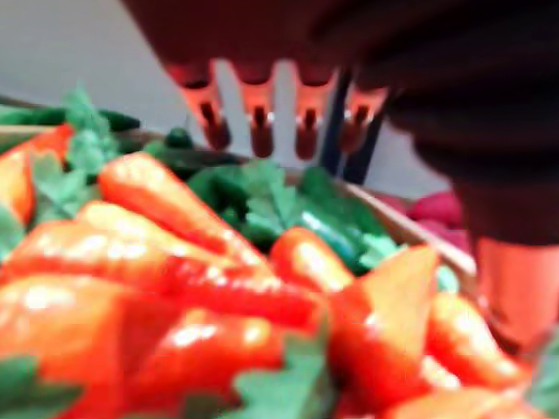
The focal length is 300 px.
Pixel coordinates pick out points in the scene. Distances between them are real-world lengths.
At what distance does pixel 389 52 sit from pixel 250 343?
0.066 meters

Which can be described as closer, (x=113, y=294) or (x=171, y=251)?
(x=113, y=294)

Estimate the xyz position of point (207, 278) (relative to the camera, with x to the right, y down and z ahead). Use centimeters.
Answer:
(-1.8, 1.7, 7.2)

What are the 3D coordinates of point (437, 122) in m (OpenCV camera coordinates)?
(0.036, -0.020, 0.067)

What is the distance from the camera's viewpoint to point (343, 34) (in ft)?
0.205

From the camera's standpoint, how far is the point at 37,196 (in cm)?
11.8

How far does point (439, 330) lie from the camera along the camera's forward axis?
0.090 m

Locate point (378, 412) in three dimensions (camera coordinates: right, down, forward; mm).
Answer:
(21, 43, 60)

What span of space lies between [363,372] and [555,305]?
0.078 metres

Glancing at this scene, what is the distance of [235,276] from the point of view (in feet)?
0.245

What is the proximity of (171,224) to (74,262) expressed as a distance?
0.036 metres

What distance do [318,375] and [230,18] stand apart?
80 millimetres

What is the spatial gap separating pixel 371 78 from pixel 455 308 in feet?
0.238

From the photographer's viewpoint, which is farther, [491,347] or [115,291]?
[491,347]

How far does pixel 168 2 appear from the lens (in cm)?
6.8

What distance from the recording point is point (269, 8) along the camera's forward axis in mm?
65

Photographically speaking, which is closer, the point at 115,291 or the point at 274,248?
the point at 115,291

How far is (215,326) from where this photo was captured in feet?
0.203

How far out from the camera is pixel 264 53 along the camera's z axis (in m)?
0.076

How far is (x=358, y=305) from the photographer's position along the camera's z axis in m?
0.068
